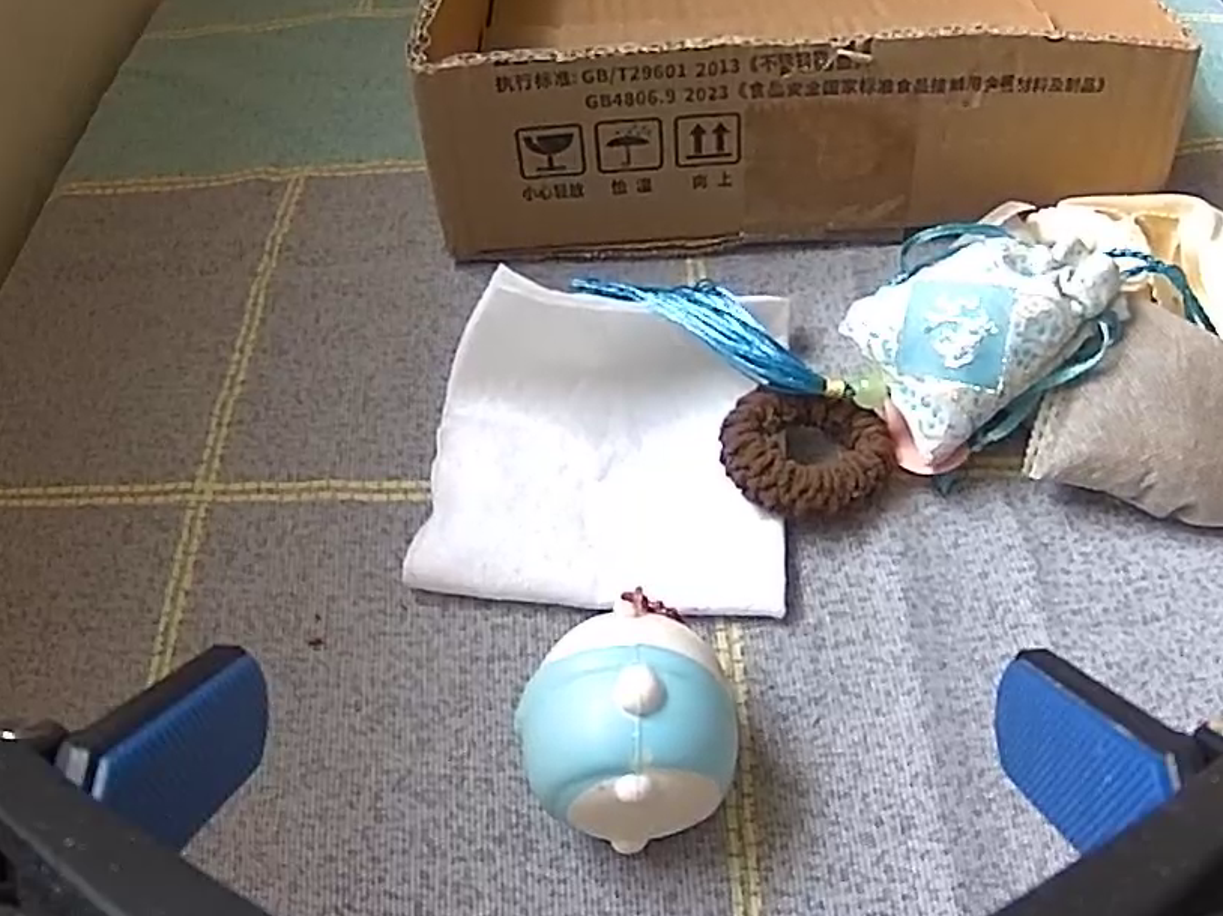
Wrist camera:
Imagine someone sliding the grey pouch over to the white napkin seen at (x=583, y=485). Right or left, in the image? Left
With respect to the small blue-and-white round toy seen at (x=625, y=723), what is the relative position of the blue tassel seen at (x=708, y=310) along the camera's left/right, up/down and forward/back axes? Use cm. Right: 2.2 cm / up: 8.7 cm / forward: 9.2 cm
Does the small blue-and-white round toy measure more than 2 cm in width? Yes
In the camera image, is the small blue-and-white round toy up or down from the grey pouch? Down
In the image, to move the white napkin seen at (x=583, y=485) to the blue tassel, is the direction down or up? Up
